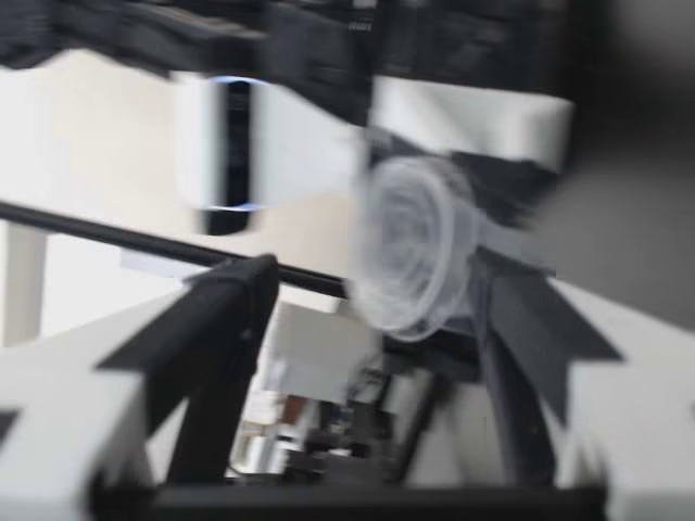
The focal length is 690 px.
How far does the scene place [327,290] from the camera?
2.769 feet

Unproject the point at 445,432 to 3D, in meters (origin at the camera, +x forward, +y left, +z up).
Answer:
(0.685, -0.100, -0.161)

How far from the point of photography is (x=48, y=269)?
2416 mm

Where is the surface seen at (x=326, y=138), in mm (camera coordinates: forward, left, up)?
(325, 8, 62)

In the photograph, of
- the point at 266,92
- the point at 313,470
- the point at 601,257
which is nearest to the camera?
the point at 266,92

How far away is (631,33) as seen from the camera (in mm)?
446

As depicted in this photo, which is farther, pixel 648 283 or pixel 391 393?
pixel 391 393

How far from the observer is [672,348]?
7.5cm

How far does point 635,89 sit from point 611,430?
42.0 cm

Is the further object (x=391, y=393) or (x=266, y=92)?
(x=391, y=393)

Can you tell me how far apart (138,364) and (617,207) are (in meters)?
0.411

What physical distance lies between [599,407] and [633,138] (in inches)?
15.82

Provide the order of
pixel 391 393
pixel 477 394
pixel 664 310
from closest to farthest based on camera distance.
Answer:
1. pixel 664 310
2. pixel 477 394
3. pixel 391 393

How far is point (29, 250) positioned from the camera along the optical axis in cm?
238.4

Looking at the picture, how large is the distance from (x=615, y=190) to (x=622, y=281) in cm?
6.1

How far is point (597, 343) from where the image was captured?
76 mm

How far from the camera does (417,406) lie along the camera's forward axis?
0.719m

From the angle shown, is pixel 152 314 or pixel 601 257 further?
pixel 601 257

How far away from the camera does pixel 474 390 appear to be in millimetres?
632

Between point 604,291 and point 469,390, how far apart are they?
9.35 inches

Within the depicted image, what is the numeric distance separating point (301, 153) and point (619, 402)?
0.274 m

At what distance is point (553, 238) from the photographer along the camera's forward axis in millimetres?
512

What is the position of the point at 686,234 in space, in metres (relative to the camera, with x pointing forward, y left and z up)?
(0.364, -0.180, 0.019)
